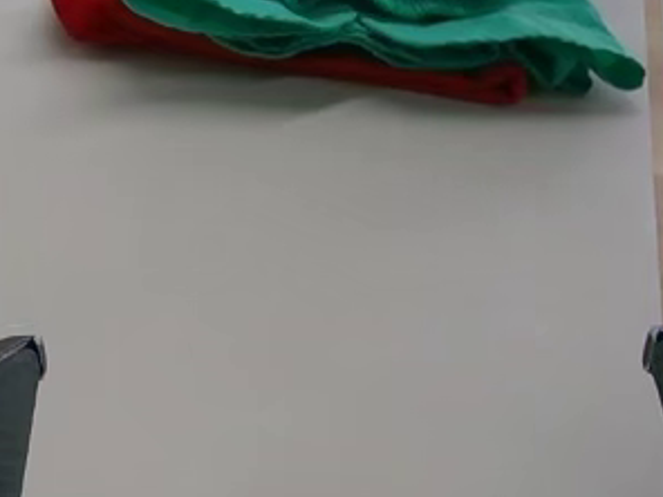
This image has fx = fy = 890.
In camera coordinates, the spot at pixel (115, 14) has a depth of 38.5 centimetres.
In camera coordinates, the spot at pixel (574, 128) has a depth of 40.5 centimetres.
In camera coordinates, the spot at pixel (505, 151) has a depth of 37.8 centimetres.
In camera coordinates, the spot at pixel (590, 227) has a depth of 34.2 centimetres.
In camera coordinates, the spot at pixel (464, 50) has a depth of 40.2 centimetres.
